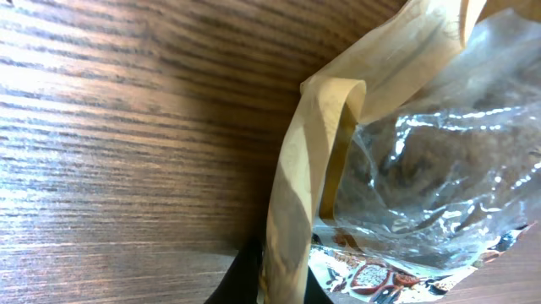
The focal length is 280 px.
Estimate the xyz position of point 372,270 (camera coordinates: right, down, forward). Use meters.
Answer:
(0.046, 0.054, 0.125)

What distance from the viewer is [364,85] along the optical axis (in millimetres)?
78

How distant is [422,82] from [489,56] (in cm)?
2.7

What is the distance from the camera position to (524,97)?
0.102 meters

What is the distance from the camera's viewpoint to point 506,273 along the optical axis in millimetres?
214

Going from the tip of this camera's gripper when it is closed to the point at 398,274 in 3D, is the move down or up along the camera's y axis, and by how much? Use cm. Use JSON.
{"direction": "down", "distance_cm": 2.6}

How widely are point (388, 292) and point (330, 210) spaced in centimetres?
8.3

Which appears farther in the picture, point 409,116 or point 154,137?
point 409,116

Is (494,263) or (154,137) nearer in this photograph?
(154,137)

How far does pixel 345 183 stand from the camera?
92 millimetres

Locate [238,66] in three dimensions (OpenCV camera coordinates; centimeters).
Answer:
(-0.8, -2.1, 6.8)

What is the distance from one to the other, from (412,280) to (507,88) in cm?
9.9

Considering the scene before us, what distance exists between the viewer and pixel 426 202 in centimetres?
10.5

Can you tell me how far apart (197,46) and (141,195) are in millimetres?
42

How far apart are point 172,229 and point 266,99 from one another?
0.159 feet

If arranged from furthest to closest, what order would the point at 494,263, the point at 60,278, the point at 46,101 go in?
the point at 494,263 > the point at 60,278 > the point at 46,101

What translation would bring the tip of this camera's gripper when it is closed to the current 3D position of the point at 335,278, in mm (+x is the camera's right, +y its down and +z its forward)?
(29, 22, 25)

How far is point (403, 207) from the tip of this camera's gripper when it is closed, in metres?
0.052

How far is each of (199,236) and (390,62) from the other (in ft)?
0.260

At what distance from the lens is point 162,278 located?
0.091 m

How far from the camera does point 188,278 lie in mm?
96

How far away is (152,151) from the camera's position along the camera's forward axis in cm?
7.0

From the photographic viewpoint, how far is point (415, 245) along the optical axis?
11.7 cm

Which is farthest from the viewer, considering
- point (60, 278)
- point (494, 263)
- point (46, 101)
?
point (494, 263)

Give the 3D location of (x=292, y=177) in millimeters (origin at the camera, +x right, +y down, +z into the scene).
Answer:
(5, 6, 70)

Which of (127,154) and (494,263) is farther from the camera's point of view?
(494,263)

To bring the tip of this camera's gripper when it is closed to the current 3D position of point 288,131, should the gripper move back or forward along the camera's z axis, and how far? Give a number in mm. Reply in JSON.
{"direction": "back", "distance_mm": 20}
